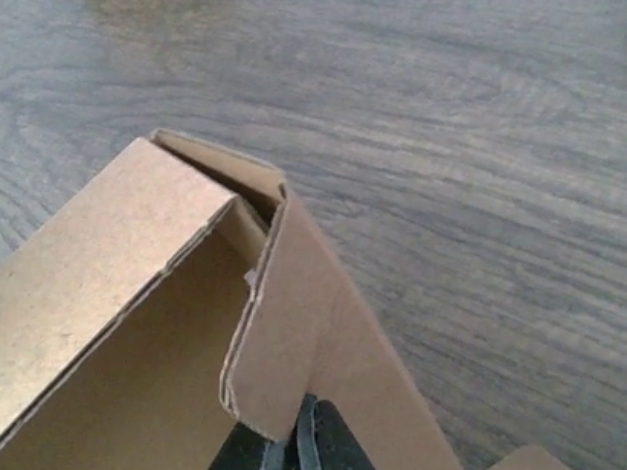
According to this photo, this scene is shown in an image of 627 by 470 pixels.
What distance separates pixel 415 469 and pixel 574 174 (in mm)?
136

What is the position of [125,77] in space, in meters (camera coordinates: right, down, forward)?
(-0.122, -0.103, 0.379)

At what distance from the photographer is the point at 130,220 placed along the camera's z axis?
8.4cm

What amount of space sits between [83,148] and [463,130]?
0.221 metres

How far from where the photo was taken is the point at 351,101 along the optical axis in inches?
11.31

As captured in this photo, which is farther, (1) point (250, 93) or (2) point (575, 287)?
(1) point (250, 93)

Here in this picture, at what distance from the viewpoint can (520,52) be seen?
0.266m

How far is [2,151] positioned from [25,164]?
3.4 cm

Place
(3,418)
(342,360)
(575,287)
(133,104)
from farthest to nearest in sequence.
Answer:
(133,104) > (575,287) > (342,360) > (3,418)

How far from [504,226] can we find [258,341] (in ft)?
0.531

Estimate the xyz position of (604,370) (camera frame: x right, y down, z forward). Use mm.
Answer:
(85, 39, 179)

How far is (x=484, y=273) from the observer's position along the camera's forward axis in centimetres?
21.0

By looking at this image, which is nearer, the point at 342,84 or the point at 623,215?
the point at 623,215

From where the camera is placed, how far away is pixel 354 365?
0.099 m

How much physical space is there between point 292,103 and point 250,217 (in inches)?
9.03

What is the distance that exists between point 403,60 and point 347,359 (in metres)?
0.224

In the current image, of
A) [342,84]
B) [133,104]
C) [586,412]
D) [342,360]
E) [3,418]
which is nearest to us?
[3,418]

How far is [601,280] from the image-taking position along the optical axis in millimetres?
195

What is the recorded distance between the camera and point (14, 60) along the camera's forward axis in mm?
460

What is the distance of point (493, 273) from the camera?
0.685 ft

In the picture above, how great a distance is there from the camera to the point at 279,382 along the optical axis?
0.079m

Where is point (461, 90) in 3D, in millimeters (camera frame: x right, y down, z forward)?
(65, -64, 265)

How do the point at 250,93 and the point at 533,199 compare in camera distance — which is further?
the point at 250,93
